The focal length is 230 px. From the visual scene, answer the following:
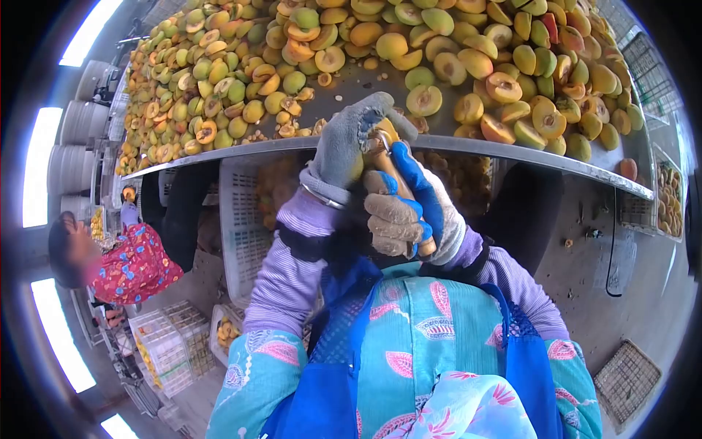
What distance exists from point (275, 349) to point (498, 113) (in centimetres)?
47.7

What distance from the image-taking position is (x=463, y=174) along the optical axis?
48.8 centimetres

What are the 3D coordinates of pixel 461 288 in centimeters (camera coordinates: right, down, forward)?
(11.3, 7.2, 23.0)

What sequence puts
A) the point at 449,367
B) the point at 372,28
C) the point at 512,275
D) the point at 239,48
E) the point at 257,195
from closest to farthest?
the point at 449,367
the point at 512,275
the point at 372,28
the point at 239,48
the point at 257,195

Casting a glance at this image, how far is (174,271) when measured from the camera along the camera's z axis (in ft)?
2.246

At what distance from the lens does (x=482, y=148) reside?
0.924ft

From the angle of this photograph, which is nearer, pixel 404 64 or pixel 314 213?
pixel 314 213

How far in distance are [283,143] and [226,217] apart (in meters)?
0.450

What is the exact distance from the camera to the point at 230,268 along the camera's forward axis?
2.172 ft

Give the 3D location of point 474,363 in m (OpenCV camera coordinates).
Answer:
(0.102, 0.124, 0.155)

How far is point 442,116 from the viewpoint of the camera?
369 millimetres

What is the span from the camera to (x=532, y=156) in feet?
0.845

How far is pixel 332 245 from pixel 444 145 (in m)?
0.215

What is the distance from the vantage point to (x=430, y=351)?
18.4cm

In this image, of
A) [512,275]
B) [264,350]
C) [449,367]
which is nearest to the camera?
[449,367]

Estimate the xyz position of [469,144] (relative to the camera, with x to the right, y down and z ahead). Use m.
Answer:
(0.159, -0.119, 0.287)

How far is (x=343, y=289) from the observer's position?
29.2 cm

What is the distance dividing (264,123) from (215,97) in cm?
17.4

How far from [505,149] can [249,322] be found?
1.398 feet

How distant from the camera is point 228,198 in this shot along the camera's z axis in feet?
2.208

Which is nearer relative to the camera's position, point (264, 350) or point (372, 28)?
point (264, 350)

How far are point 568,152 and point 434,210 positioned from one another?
0.338 metres

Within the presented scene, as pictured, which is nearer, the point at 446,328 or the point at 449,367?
the point at 449,367
